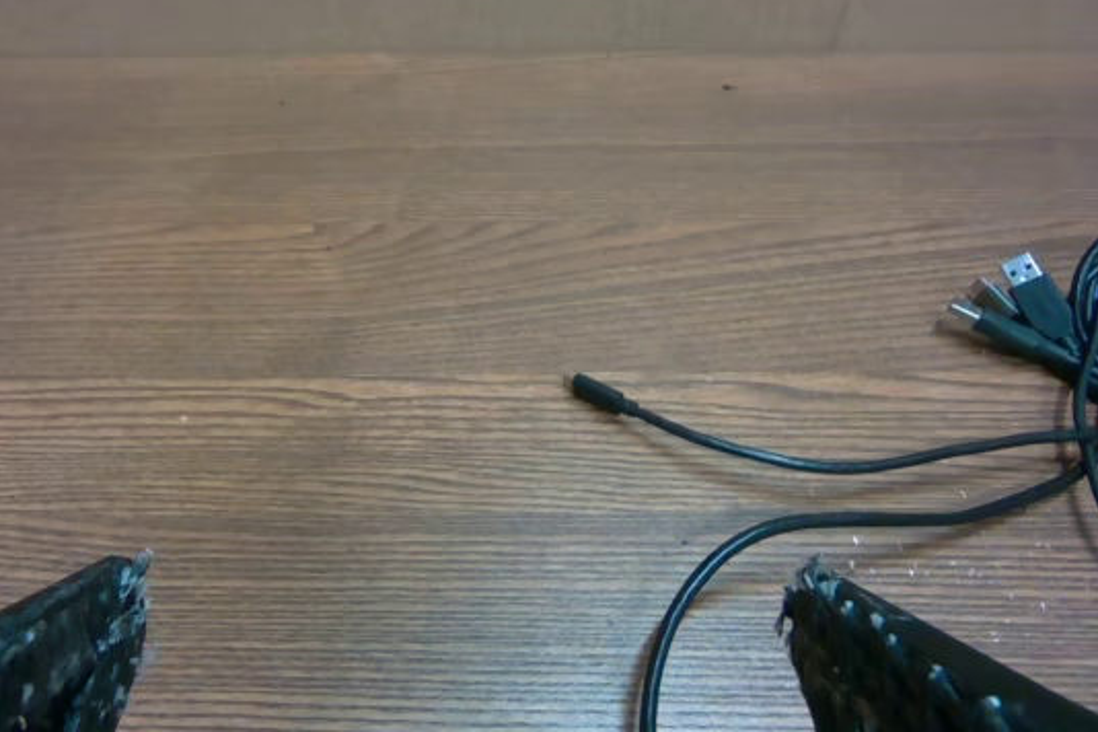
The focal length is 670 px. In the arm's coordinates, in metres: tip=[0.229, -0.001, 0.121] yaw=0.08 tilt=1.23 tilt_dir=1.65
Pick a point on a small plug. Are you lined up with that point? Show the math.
Small plug: at (597, 393)
Where the gripper would land if lowered straight down: below the picture
Error right in the picture ≈ 0.053 m
Error up in the picture ≈ 0.151 m
Picture right, in the arm's axes = (cos(yaw), sin(yaw)) = (cos(0.08), sin(0.08)) = (0.997, 0.080)
Picture up, in the arm's axes = (-sin(yaw), cos(yaw)) = (-0.080, 0.997)
Move = error right × picture right + error up × picture up = 0.053 × (0.997, 0.080) + 0.151 × (-0.080, 0.997) = (0.041, 0.155) m
New position = tip + move = (0.229, -0.001) + (0.041, 0.155) = (0.270, 0.154) m
Length of the move = √(0.041² + 0.155²) = 0.160 m
Lined up (within 0.02 m)? 0.160 ≥ 0.02, so no
